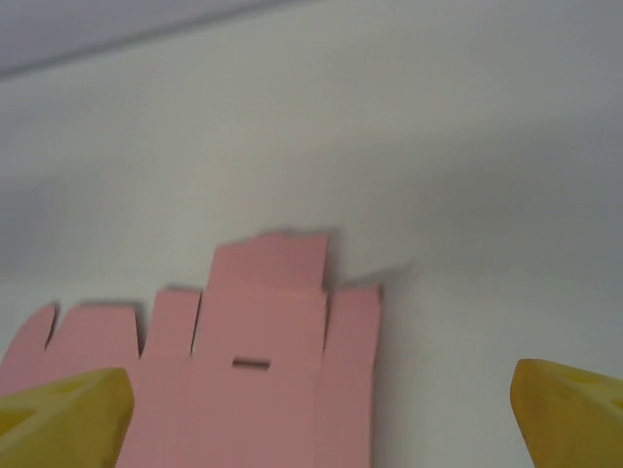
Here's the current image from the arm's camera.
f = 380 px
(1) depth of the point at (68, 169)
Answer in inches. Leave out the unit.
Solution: 15
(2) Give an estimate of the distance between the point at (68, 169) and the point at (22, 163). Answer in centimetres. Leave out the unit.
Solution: 8
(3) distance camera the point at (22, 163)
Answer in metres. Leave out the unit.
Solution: 0.41
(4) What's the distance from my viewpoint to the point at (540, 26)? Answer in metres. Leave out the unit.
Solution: 0.27
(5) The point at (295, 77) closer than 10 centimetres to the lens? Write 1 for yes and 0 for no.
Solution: 0
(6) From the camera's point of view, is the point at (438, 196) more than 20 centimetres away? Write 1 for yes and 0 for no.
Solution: 1
